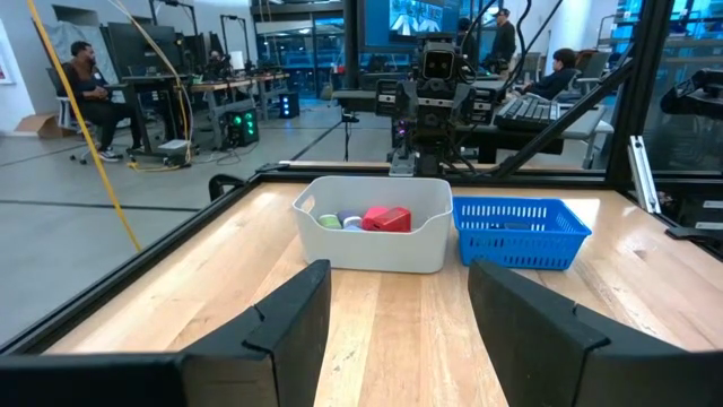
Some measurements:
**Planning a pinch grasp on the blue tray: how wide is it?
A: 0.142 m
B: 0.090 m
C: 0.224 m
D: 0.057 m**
A: 0.142 m

